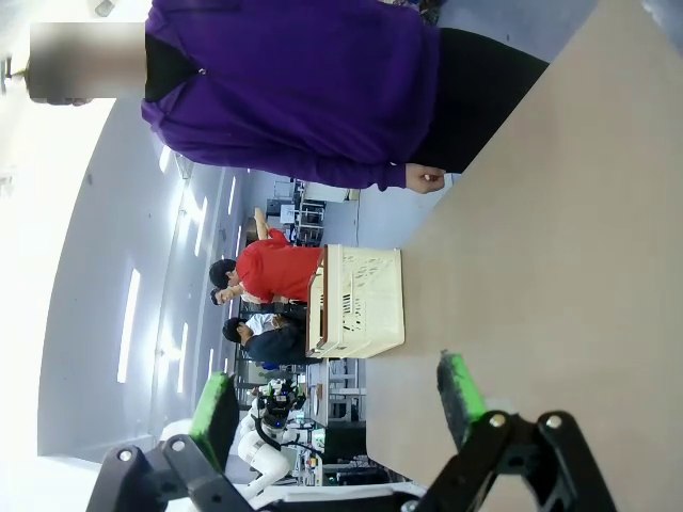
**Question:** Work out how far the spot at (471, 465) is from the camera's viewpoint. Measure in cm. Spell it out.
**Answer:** nine centimetres

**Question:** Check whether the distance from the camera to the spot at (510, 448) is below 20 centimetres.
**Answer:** yes

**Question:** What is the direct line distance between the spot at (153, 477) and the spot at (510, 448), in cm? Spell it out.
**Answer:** ten centimetres

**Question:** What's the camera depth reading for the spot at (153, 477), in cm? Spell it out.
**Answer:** nine centimetres

